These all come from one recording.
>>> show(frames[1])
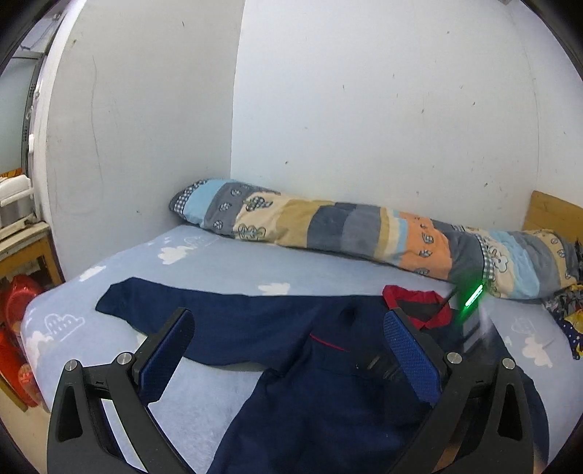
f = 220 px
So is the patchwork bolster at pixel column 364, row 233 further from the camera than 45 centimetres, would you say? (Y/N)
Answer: Y
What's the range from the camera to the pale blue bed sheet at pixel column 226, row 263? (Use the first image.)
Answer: 65.7 centimetres from the camera.
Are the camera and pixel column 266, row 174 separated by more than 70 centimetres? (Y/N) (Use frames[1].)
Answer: Y
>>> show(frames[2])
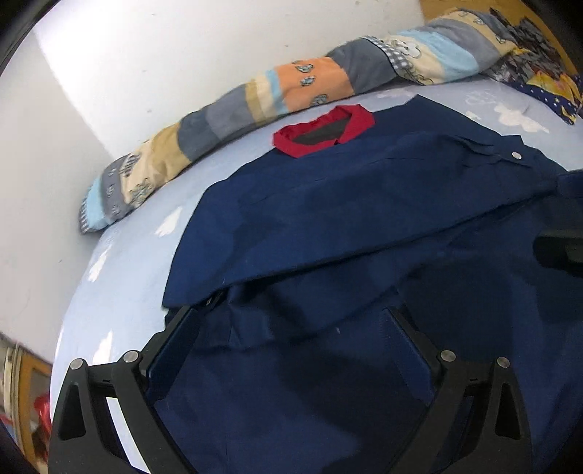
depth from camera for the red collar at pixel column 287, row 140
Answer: Approximately 36.8 centimetres.
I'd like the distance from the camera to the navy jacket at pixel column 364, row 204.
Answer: Its depth is about 19.2 centimetres.
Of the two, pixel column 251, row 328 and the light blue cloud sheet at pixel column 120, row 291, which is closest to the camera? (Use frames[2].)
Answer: It's pixel column 251, row 328.
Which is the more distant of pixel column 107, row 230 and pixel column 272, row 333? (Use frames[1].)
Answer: Pixel column 107, row 230, I'd say.
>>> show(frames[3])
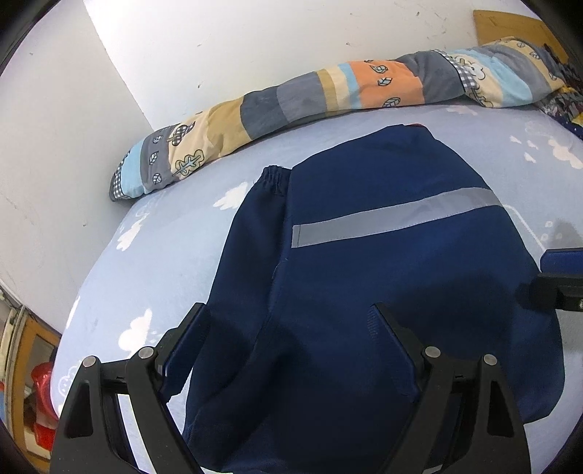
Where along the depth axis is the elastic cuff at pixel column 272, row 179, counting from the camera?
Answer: The elastic cuff at pixel column 272, row 179 sits about 25.4 centimetres away.
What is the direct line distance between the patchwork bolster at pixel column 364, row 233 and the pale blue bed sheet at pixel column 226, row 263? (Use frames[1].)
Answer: Roughly 43.3 centimetres in a straight line.
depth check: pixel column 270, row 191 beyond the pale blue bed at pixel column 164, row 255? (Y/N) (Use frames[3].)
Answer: N
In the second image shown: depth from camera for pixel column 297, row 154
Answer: Its depth is about 33.1 centimetres.
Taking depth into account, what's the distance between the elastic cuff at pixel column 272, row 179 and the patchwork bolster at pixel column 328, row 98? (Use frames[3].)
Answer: Just about 37.1 centimetres.
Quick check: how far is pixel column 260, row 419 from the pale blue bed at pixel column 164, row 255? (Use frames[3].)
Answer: It's about 34.9 centimetres.
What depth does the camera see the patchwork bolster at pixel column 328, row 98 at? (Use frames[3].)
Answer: Around 46.6 centimetres.
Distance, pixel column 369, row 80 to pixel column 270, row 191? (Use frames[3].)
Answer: Looks like 44.9 centimetres.
